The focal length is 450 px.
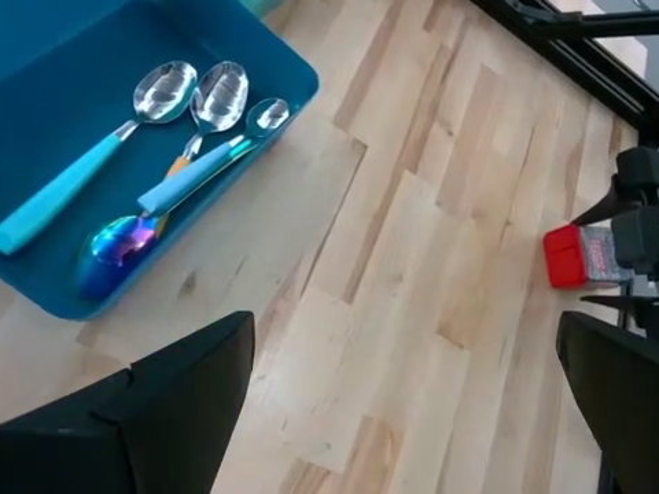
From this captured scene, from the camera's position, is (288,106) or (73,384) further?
(288,106)

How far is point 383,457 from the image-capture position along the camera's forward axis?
363mm

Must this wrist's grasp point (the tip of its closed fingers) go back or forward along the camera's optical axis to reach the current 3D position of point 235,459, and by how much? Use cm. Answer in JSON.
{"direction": "forward", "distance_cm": 21.9}

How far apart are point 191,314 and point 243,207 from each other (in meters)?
0.097

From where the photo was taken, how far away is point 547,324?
0.458m

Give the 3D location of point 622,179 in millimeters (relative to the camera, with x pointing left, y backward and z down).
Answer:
(-276, -394, -64)

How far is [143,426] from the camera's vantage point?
2.56 inches

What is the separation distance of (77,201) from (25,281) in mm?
65

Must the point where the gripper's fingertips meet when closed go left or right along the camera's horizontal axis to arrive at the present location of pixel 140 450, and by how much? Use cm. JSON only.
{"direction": "left", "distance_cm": 4.6}

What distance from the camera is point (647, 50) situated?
64.8 centimetres

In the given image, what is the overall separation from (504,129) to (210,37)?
1.105 feet

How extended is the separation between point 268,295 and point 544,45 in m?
0.497

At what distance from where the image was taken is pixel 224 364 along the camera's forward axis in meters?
0.090

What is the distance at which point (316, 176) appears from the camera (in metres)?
0.412

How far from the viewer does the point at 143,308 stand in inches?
13.17

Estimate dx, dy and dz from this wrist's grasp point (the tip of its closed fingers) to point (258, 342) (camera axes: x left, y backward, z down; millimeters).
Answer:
(75, -247, 55)

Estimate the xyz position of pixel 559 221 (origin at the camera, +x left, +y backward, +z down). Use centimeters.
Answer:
(-27.5, -50.7, -3.0)

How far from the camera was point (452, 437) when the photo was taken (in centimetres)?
38.8

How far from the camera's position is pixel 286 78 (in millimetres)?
378

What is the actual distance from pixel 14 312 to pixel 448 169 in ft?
1.284

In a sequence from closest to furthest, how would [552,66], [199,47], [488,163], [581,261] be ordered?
[199,47] → [581,261] → [488,163] → [552,66]

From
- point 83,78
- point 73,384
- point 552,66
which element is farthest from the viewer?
point 552,66

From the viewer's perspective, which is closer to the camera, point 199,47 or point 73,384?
point 73,384

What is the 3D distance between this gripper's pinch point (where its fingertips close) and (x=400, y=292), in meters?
0.305

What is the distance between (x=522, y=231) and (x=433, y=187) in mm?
121

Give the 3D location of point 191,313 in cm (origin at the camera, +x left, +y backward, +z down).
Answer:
(10.3, -34.4, 5.0)
